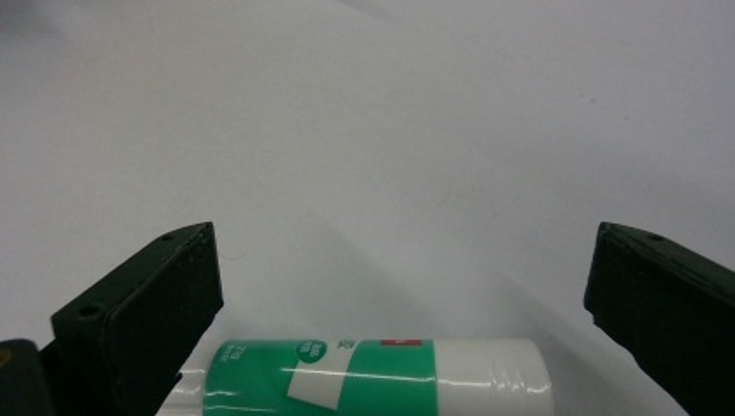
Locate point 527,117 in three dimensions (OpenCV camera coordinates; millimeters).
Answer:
(70, -40, 162)

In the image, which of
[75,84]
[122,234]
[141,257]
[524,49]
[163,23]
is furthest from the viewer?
[163,23]

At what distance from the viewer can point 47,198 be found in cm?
16.5

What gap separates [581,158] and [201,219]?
15.3 centimetres

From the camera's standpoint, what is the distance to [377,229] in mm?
140

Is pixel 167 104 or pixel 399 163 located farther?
pixel 167 104

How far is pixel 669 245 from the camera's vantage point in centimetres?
7.4

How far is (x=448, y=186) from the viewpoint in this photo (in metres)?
0.147

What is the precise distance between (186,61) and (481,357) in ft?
0.697

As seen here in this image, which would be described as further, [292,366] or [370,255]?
[370,255]

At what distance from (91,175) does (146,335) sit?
0.470 feet

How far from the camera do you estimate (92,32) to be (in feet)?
0.780

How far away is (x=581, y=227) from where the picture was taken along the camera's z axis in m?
0.133

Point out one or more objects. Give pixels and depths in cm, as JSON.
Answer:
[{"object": "glue stick", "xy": [373, 375], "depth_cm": 8.8}]

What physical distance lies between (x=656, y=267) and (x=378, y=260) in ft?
0.266

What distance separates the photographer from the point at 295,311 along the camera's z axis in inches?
4.99

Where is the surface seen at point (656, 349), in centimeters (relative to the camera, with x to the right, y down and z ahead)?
(5.6, 2.7, 7.2)

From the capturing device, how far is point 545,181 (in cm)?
14.4
